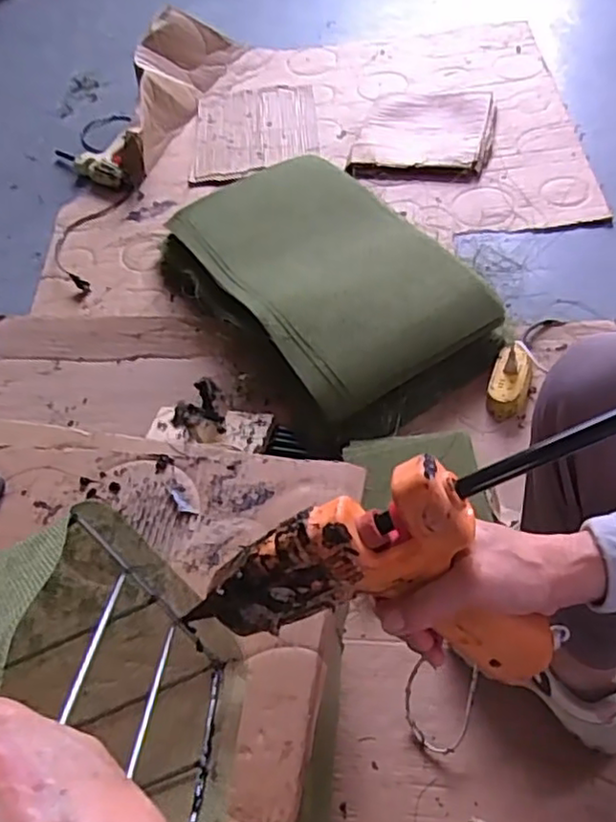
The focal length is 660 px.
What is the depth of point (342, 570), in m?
0.333
